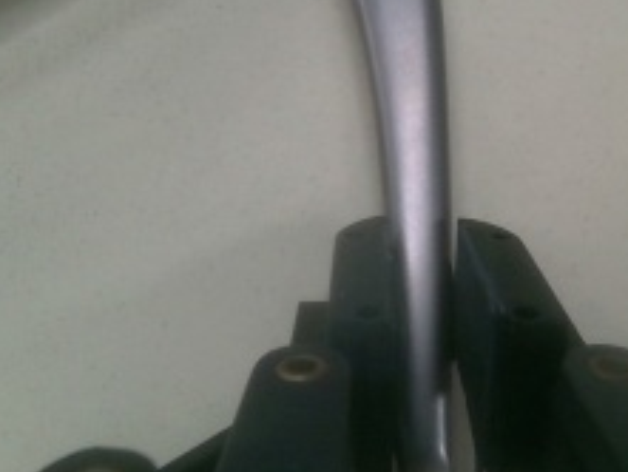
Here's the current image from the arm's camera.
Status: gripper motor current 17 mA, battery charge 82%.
> I need to know if the steel utensil handle @ (399,106) is closer than 17 centimetres to the camera. Reply YES or NO.
YES
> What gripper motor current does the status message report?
The gripper motor current is reported as 17 mA.
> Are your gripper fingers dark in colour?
Yes, they are.
> Could you estimate how far the spot at (234,359) is from the camera?
about 11.4 centimetres
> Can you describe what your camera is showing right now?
A smooth, silvery, handle-like metal object runs between two dark gripper fingers, with a pale surface behind them.
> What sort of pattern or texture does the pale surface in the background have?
Mostly plain with faint speckles
